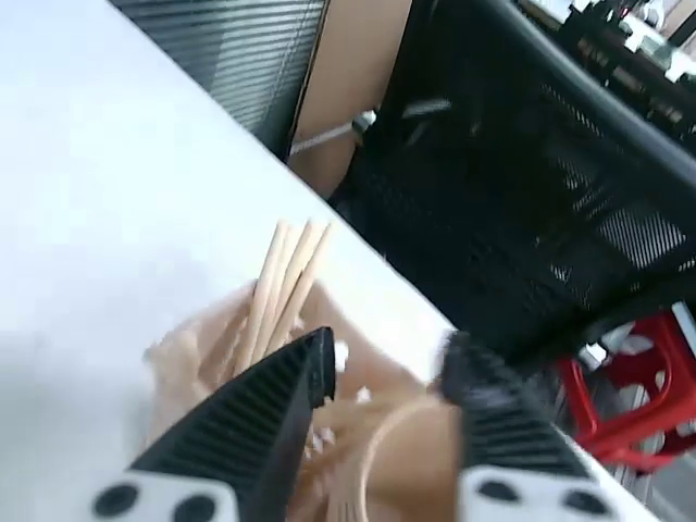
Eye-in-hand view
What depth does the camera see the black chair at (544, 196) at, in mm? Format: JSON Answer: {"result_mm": 558}
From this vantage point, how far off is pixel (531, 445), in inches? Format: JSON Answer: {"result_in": 3.5}
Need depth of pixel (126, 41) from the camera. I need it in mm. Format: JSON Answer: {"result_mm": 460}
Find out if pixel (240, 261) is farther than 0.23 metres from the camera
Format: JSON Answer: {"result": true}
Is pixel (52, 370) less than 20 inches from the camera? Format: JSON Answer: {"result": true}
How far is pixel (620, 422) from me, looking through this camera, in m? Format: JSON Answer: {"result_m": 1.022}
